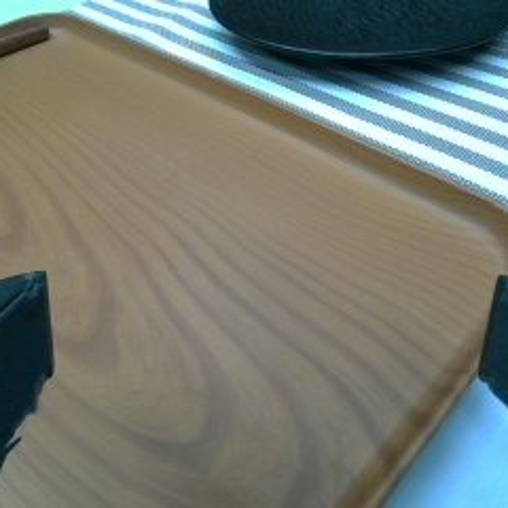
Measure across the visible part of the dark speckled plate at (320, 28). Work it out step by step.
Actual size ≈ 16.1 cm
Edge pixels: (231, 29), (504, 29)
Apparent size = 504 − 231 = 273 px
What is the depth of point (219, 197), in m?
0.21
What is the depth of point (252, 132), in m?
0.24
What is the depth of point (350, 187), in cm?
20.4
